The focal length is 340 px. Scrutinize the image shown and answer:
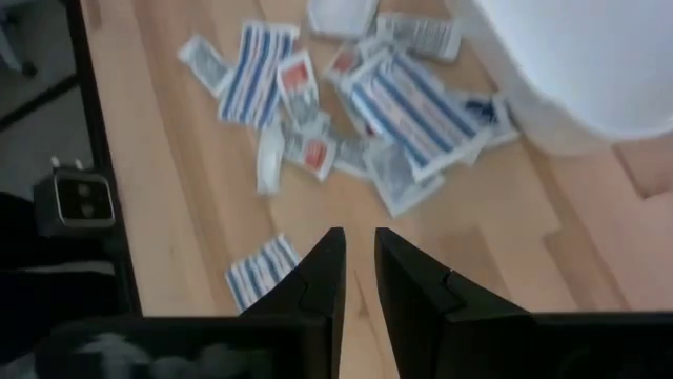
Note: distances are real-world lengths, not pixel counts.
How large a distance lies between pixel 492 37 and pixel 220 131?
21.5cm

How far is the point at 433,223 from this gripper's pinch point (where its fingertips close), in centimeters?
13.6

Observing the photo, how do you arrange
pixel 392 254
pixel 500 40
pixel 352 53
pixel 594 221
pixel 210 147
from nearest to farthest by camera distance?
1. pixel 392 254
2. pixel 500 40
3. pixel 594 221
4. pixel 352 53
5. pixel 210 147

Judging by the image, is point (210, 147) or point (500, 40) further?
point (210, 147)

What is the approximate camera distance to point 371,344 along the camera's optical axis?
0.782 feet

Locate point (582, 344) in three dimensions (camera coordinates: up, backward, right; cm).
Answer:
(-1.6, -3.5, 2.5)

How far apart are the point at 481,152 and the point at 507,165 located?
1.8 cm

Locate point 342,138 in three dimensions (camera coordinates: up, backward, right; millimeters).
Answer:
(38, -258, 6)

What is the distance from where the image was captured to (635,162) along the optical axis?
0.201 m

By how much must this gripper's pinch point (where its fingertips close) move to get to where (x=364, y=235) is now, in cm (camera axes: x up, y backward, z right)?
(-1.5, -13.9, 1.1)

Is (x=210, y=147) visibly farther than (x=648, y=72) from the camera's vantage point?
Yes

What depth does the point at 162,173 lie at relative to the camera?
0.303 metres

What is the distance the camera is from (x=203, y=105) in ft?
0.979

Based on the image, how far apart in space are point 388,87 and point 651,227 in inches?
7.02

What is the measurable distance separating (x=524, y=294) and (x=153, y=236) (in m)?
0.293

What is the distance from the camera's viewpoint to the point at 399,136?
232 mm

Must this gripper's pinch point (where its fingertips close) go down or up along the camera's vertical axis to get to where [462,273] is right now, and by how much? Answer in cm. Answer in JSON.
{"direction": "down", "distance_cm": 3.7}

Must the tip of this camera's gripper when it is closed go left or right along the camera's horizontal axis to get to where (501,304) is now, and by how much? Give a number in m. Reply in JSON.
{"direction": "right", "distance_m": 0.020}

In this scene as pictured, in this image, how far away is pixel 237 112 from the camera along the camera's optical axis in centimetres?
28.8

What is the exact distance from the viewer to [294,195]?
0.268 metres

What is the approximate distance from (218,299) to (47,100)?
184.2cm

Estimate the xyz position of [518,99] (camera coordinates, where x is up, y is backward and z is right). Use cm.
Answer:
(5.4, -20.5, 11.1)

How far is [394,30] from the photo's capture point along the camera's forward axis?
0.246 meters

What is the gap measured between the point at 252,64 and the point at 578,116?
0.235 meters

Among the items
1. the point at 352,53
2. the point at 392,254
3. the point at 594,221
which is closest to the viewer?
the point at 392,254

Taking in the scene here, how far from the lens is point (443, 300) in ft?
0.210

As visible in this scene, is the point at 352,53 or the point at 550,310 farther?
the point at 352,53
